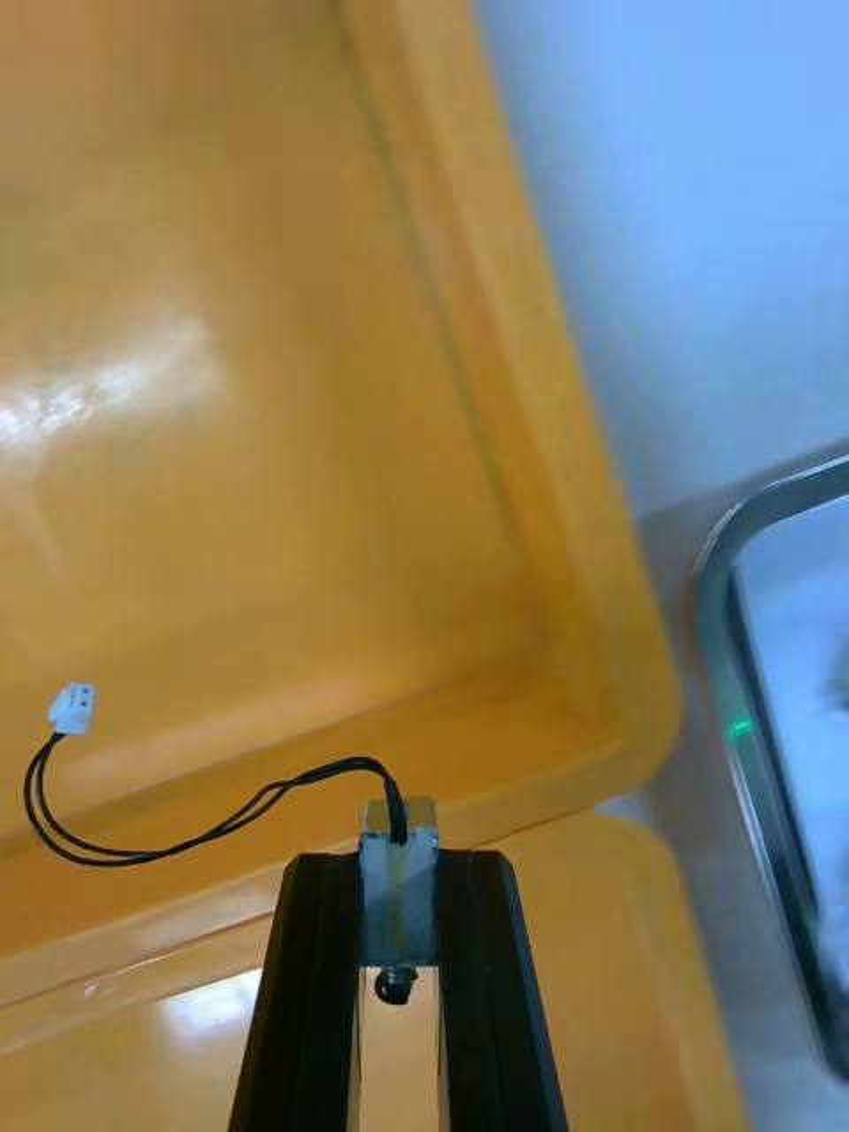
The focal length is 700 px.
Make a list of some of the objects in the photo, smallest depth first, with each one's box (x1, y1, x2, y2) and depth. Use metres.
yellow plastic tray: [0, 0, 677, 1001], 0.233 m
silver metal tray: [695, 460, 849, 1077], 0.247 m
yellow plastic tray: [0, 815, 748, 1132], 0.290 m

